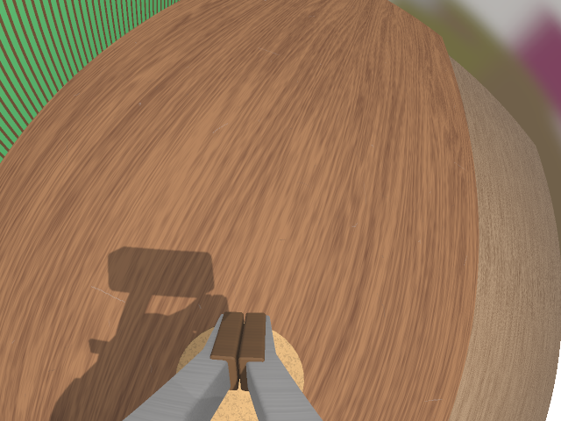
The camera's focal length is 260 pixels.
Checking the surface at (318, 180) against the surface at (284, 34), the farther from the camera turns out to be the surface at (284, 34).
The distance between the lens and the surface at (377, 185) is 9.5 in.
In this photo, of the surface at (310, 378) and the surface at (382, 9), the more distant one is the surface at (382, 9).
From where the picture was taken, the surface at (85, 353) is about 4.9 in away.
The camera sees the surface at (178, 318) at a depth of 6.0 in.
In the real scene, the surface at (318, 180) and the surface at (382, 9) are separated by 23.1 in, point to point.
A string stretched from the surface at (377, 185) to the surface at (178, 318) would measure 8.2 in.
